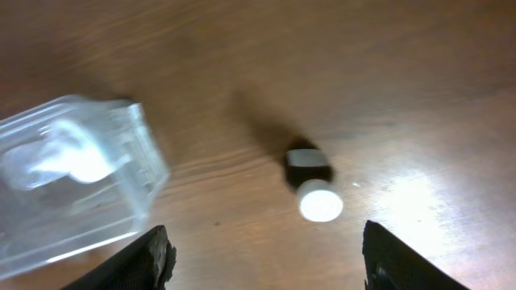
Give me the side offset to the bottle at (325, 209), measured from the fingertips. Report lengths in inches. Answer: 2.2 inches to the right
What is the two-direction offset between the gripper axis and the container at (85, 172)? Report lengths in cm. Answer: 14.8 centimetres to the left, then 4.5 centimetres down
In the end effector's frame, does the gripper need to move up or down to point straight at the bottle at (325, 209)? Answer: down
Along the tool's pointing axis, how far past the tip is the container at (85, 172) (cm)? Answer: ~12.1 centimetres
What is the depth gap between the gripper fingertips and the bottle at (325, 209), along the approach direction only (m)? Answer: ~0.097 metres
